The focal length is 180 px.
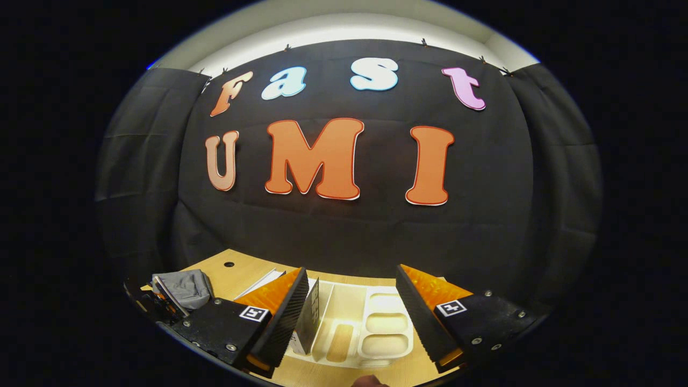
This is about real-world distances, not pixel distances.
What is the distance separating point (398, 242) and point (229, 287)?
2.246 ft

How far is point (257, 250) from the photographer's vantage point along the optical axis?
2.418 feet

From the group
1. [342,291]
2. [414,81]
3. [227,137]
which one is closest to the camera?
[342,291]

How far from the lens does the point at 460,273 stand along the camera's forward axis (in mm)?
583

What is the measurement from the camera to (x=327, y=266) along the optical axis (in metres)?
0.691

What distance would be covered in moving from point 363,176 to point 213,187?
75.1 cm

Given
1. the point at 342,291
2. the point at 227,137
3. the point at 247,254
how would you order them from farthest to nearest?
the point at 247,254
the point at 227,137
the point at 342,291

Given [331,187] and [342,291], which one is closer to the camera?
[342,291]

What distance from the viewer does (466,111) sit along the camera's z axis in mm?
464

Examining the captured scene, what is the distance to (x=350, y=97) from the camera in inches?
20.49

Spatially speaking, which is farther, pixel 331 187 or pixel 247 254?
pixel 247 254

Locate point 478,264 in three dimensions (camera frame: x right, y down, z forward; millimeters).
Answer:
(610, 348, 557)

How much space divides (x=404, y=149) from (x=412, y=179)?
0.116 metres

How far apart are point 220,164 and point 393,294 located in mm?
898

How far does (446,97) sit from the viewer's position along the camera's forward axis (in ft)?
1.529

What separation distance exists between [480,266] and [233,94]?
1.562 meters

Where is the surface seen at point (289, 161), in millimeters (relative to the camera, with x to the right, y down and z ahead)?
(-201, -150, 594)

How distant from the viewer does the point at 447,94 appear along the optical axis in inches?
18.19

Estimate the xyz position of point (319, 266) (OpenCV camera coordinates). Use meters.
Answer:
(-0.116, 0.343, 0.697)

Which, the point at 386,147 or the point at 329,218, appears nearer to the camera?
the point at 386,147

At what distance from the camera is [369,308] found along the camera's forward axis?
286 mm

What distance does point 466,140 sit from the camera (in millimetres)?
486

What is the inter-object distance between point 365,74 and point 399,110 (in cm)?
22.3
